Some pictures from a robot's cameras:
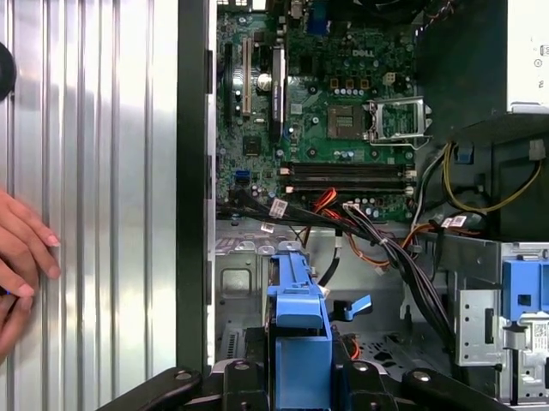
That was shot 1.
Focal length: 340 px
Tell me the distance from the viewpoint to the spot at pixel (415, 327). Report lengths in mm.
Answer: 411 millimeters
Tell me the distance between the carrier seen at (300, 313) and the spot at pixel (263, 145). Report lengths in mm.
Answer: 293 millimeters
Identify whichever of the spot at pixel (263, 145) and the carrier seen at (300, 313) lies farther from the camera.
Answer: the spot at pixel (263, 145)
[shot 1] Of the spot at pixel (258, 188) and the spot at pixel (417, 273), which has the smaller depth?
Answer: the spot at pixel (417, 273)
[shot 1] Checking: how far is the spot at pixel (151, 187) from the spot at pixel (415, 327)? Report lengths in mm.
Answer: 360 millimeters
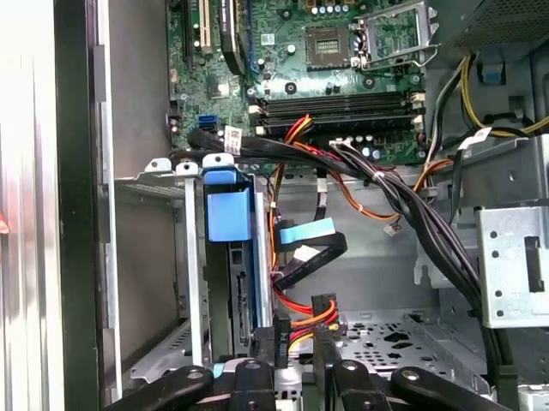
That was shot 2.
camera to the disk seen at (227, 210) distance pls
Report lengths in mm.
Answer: 186 millimeters
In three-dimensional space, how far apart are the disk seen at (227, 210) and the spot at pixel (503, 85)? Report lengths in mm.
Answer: 308 millimeters
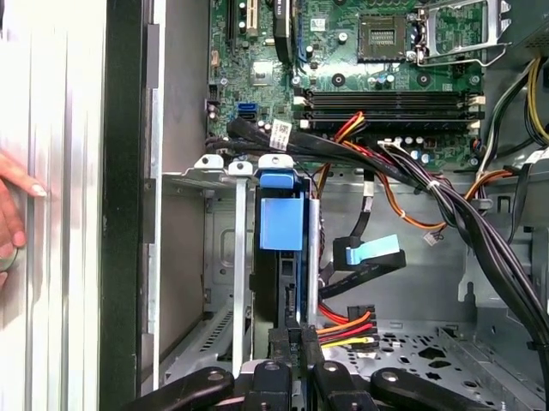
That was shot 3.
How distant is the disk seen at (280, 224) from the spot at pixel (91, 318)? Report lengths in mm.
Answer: 280 millimeters
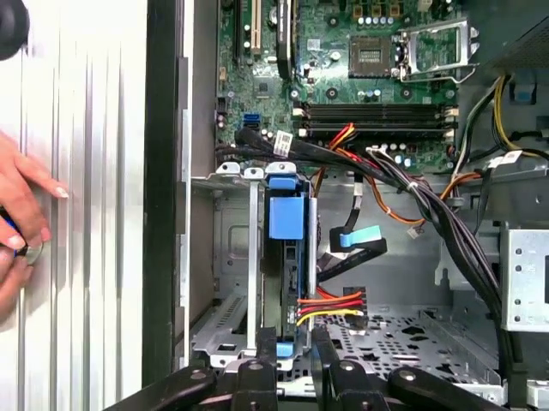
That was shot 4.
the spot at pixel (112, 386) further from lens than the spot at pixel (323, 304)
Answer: yes
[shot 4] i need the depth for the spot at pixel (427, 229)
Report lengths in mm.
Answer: 357 millimeters
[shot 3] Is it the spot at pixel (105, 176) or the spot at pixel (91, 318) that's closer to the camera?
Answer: the spot at pixel (105, 176)
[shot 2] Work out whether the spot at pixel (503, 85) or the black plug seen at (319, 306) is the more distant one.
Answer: the spot at pixel (503, 85)
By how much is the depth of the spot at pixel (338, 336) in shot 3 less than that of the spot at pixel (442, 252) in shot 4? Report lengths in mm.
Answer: 125 millimeters
